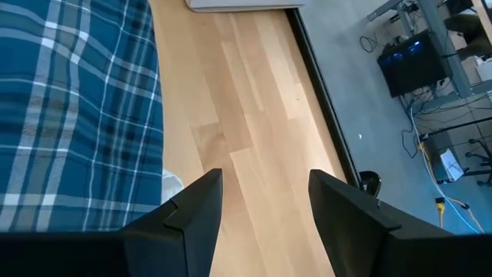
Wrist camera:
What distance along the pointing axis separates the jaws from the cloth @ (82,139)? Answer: 61 millimetres.
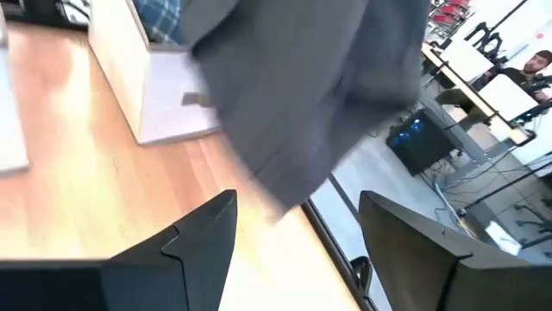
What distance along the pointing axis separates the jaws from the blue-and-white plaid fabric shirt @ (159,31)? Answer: 337 millimetres.
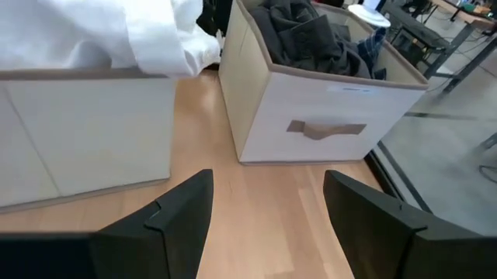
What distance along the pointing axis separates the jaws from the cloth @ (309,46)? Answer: 369 millimetres.
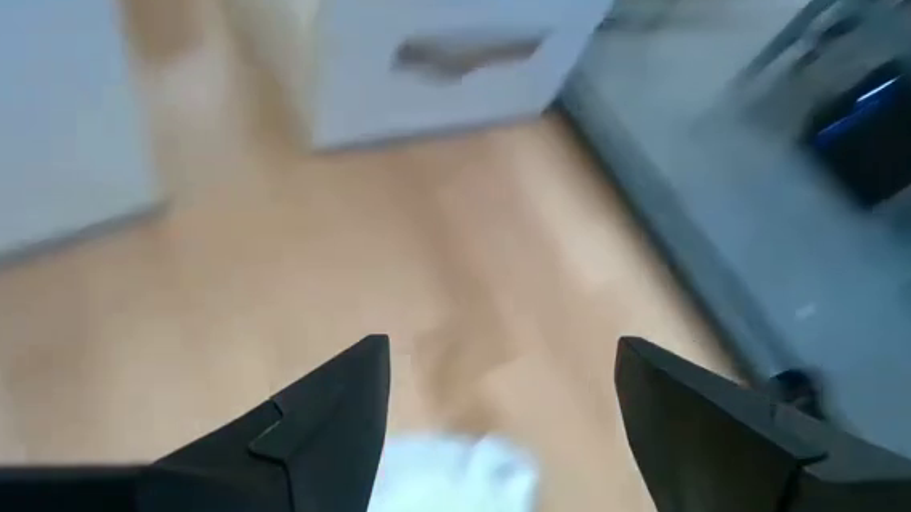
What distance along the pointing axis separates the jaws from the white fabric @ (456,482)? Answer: 189 millimetres.
